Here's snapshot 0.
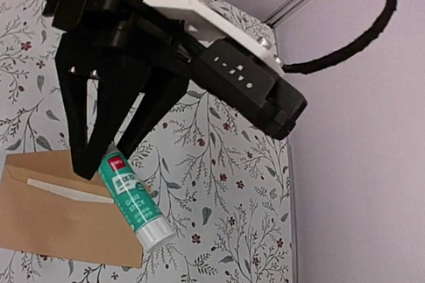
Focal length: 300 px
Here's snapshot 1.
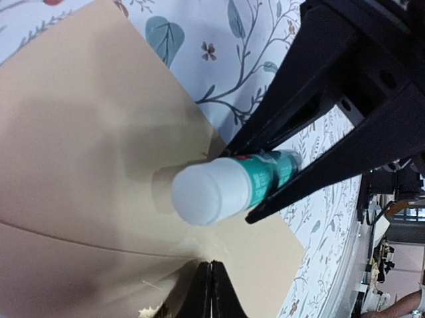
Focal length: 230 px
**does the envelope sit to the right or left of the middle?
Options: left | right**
left

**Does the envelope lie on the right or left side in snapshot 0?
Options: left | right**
left

